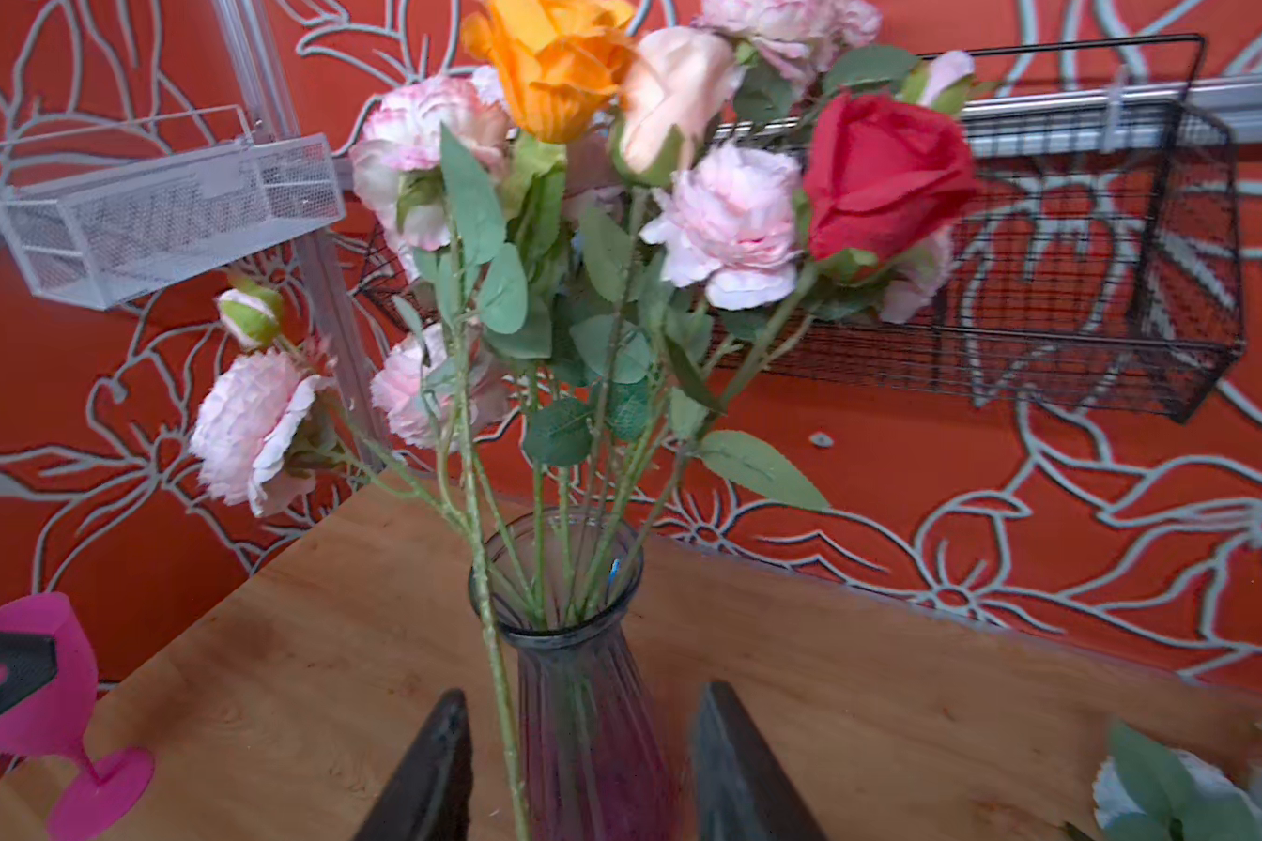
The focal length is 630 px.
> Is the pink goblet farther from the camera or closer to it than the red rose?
farther
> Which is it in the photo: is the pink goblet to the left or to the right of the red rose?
left
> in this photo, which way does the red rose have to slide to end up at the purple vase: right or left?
left
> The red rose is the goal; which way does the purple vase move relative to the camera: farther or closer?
closer
